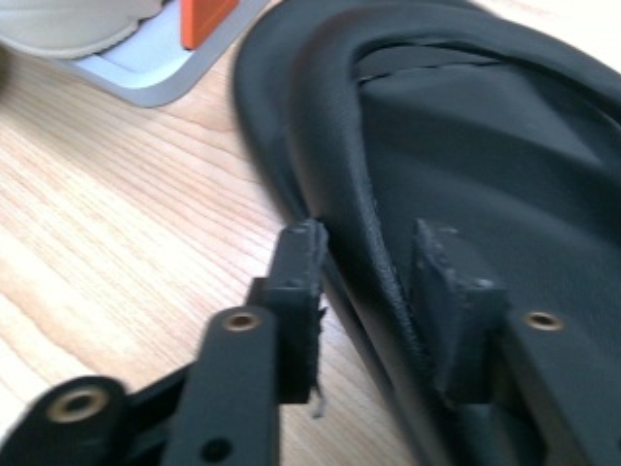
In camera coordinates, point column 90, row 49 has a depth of 20.6 centimeters.
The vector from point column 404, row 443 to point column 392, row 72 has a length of 14.0 centimeters.
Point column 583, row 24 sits 17.3 centimeters from the camera.
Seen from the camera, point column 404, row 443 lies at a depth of 12.3 centimeters.
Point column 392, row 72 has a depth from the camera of 17.5 centimeters.
